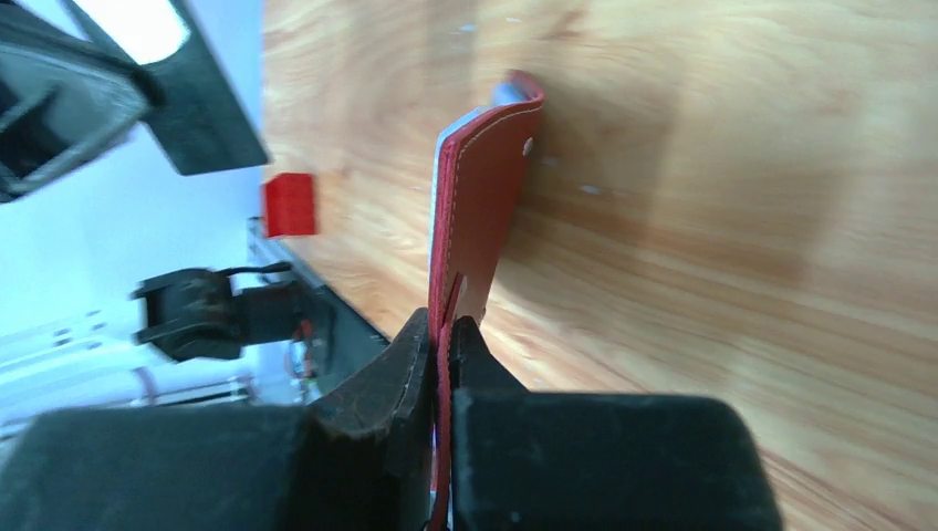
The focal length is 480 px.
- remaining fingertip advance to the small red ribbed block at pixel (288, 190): 28.1 cm
